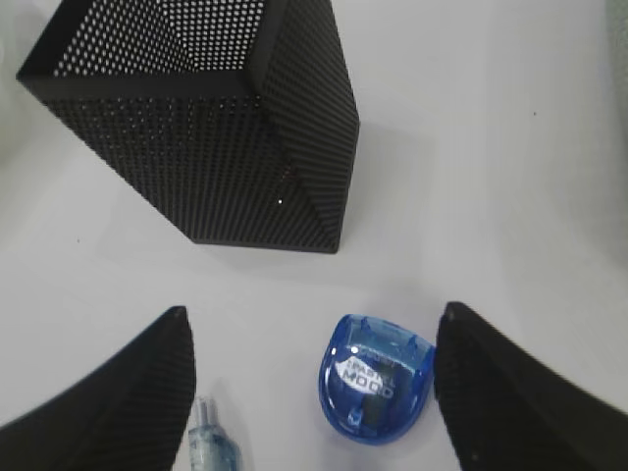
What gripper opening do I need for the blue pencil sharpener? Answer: 0.038 m
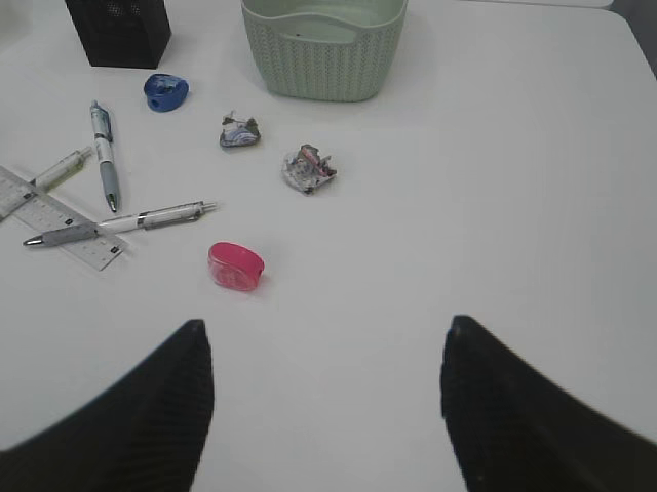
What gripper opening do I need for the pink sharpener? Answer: 0.040 m
